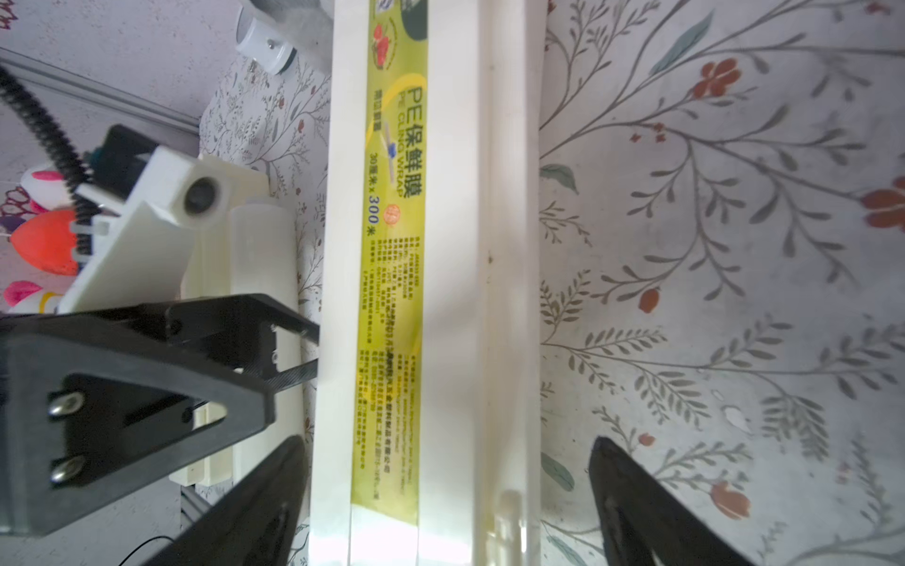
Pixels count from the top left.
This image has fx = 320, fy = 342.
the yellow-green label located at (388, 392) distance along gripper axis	3.9 centimetres
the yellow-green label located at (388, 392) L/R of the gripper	Left
